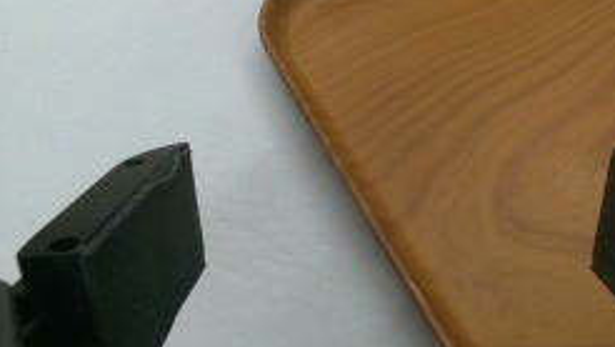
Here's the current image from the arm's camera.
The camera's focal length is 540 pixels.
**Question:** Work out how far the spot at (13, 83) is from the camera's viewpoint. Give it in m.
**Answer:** 0.225

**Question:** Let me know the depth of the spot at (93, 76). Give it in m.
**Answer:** 0.221

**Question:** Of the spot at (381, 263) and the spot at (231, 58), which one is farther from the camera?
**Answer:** spot at (231, 58)

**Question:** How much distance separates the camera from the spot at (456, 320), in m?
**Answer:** 0.143

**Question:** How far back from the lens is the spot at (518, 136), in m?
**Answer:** 0.170

